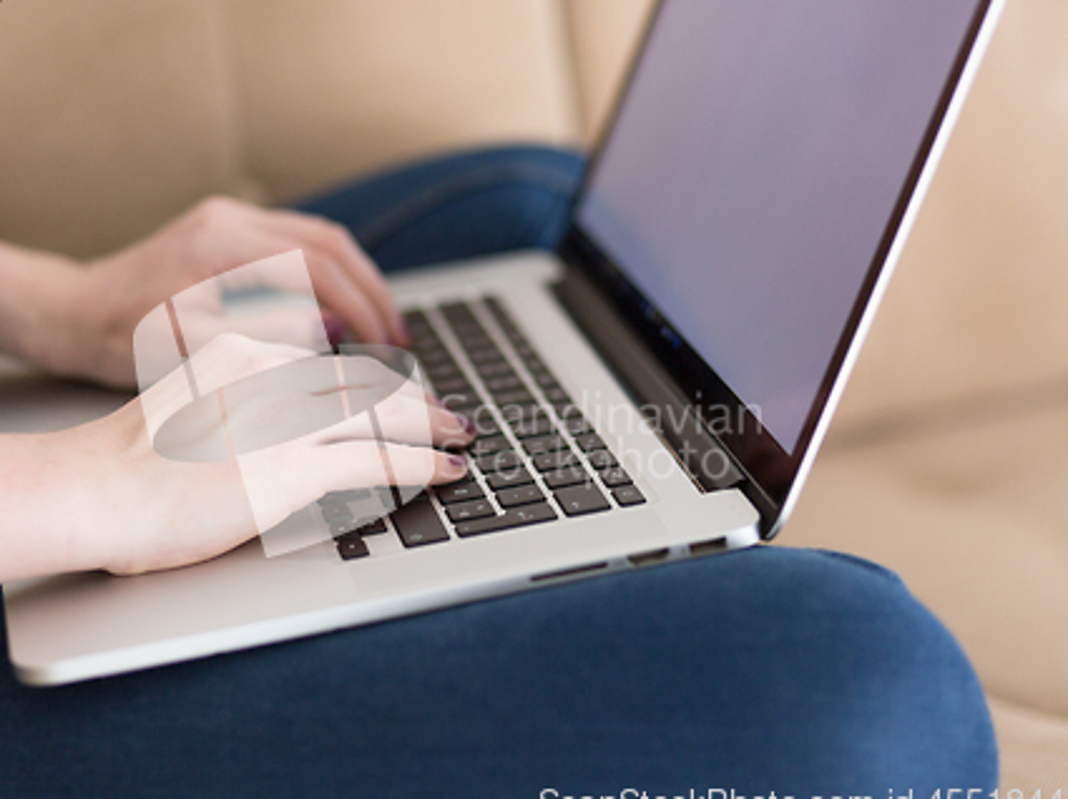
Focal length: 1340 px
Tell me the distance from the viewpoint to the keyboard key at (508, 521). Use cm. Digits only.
42.2
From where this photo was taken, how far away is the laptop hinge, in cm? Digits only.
50.4
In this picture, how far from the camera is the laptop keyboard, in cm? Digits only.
47.4
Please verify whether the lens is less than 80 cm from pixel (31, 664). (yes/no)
Yes.
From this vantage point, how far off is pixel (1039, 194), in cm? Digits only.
59.7
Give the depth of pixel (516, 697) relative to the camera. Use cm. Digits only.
36.0
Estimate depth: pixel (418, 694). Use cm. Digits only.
36.2
